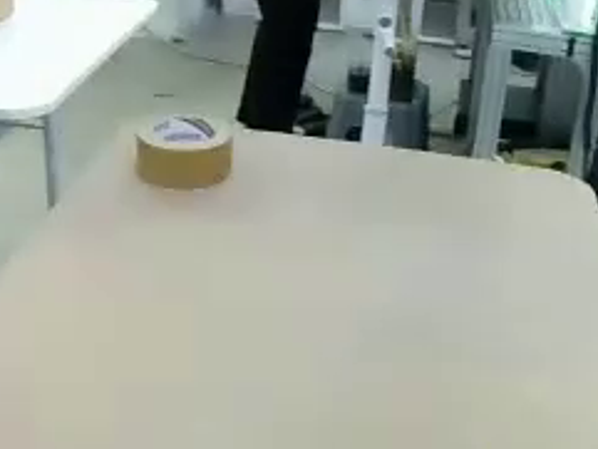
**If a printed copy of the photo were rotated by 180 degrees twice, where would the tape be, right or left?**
left

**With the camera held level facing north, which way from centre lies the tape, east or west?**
west

